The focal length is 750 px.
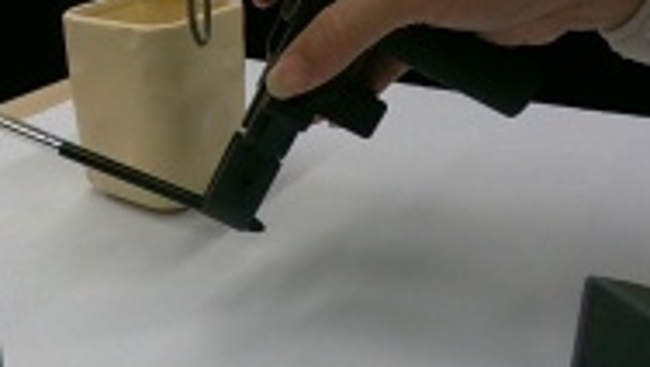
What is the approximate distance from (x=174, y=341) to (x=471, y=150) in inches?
11.22

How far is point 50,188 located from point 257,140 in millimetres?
205

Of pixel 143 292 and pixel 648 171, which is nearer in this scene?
pixel 143 292

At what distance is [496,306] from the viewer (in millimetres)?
365

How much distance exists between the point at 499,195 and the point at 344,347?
0.613 feet

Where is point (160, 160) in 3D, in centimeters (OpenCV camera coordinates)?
(-9.3, -1.3, 42.0)

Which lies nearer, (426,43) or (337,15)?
(337,15)

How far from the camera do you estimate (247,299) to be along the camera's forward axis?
360 millimetres

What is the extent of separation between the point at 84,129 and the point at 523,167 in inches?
11.09

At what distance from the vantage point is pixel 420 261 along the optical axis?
401 mm

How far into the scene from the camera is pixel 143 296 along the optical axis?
14.19 inches

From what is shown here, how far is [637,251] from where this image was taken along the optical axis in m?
0.420

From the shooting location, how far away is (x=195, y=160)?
429 millimetres

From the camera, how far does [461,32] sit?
1.083ft

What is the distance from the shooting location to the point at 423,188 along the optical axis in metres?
0.480

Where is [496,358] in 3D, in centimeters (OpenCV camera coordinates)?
(7.3, 7.6, 32.8)

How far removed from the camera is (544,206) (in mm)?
465

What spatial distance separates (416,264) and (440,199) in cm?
8.1

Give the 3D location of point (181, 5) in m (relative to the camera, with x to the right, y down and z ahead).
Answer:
(-0.089, -0.108, 0.465)

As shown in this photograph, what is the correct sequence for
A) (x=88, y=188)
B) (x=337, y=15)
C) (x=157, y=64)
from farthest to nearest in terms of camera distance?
(x=88, y=188)
(x=157, y=64)
(x=337, y=15)

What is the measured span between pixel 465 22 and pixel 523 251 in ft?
0.540

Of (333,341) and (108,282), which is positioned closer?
(333,341)

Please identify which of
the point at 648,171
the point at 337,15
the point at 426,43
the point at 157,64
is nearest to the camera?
the point at 337,15
